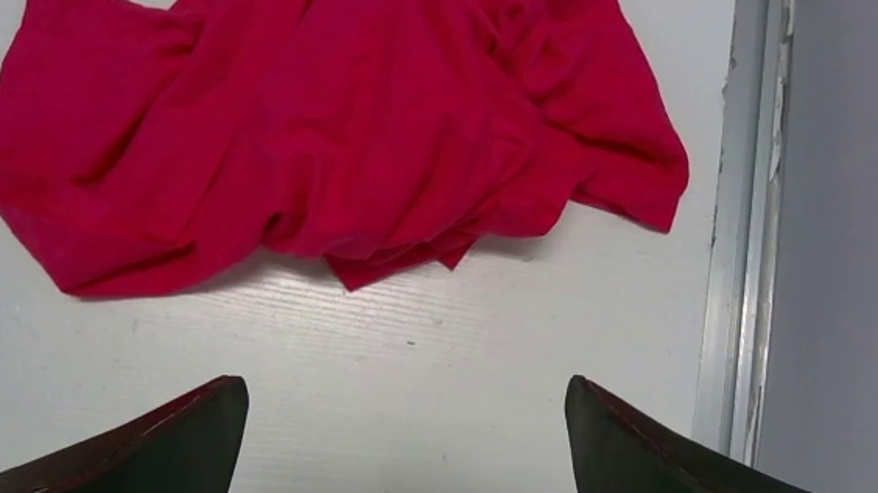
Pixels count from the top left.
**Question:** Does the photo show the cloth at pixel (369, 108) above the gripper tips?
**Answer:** Yes.

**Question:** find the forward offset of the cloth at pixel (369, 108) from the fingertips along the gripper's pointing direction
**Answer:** About 19.8 centimetres.

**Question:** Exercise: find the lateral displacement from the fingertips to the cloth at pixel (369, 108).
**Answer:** Estimate: 2.6 centimetres to the left.

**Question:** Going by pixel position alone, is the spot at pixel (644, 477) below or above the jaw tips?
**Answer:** In the shot, the spot at pixel (644, 477) is below the jaw tips.

